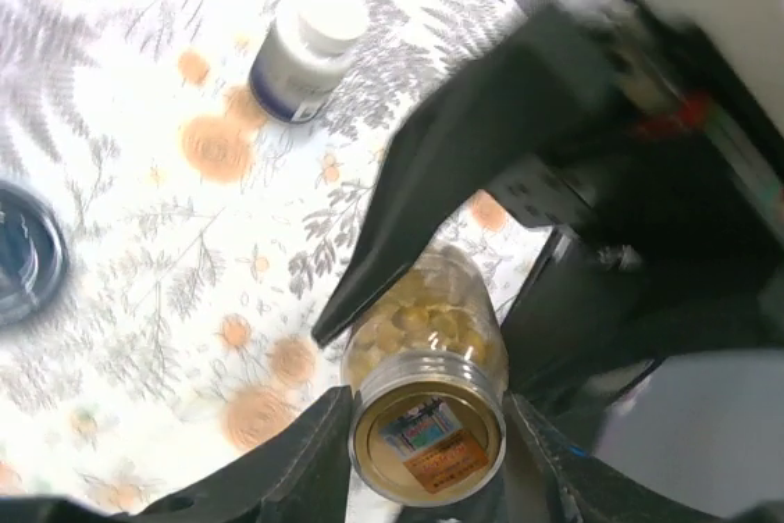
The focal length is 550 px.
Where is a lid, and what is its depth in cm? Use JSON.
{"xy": [32, 246], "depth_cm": 26.5}
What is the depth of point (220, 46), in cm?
35.7
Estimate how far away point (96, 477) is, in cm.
26.9
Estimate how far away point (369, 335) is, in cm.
15.5
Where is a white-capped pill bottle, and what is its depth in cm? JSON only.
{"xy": [307, 52], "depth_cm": 31.3}
